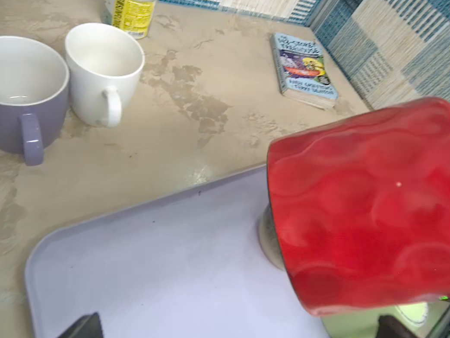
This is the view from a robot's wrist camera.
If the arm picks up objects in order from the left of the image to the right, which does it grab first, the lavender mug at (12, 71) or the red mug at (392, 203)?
The lavender mug.
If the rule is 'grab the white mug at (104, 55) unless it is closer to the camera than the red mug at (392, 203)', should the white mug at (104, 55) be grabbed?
Yes.
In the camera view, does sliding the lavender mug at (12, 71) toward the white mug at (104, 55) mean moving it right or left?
Right.
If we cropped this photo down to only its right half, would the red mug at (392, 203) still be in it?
Yes.
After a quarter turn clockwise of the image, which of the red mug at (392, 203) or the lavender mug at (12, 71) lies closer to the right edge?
The lavender mug.
